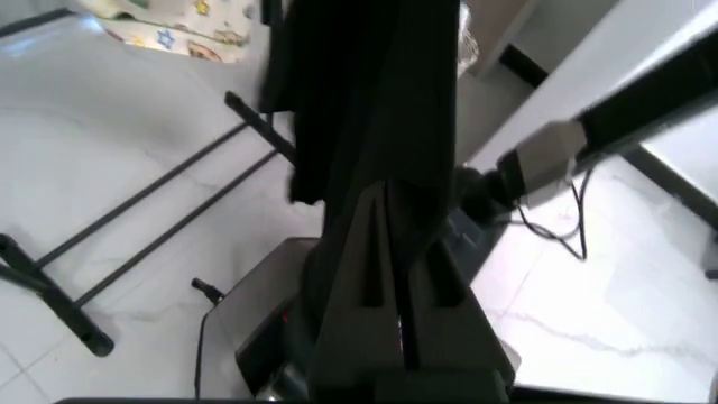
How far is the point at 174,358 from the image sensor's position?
34.48 inches

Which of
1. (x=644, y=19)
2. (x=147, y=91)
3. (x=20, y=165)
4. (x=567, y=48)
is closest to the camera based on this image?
(x=644, y=19)

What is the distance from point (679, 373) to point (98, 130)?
216.5cm

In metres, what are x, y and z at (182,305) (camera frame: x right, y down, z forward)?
(-0.451, 0.265, 0.932)

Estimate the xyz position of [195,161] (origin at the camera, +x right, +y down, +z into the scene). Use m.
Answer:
(-0.498, -0.129, 1.119)

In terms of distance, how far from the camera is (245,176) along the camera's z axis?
1.137 meters

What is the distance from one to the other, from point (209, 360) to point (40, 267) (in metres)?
0.558

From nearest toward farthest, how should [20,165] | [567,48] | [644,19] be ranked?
[644,19] < [20,165] < [567,48]

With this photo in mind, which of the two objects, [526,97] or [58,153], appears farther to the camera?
[526,97]

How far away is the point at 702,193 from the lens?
5.560ft

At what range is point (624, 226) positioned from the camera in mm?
1567

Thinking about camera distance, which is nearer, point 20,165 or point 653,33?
point 653,33

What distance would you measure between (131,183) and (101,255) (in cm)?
22.0

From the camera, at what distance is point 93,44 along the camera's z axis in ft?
4.001

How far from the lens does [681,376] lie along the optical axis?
52.57 inches

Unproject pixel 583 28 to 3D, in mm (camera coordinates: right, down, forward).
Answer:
(915, -705, 1456)

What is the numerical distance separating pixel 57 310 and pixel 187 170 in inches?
18.75

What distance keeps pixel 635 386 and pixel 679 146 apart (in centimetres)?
109.4

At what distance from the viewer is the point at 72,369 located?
81.7cm

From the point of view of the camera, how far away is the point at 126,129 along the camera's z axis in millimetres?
1112

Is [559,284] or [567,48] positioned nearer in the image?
[559,284]

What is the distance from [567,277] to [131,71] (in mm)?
1711

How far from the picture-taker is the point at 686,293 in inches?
59.88
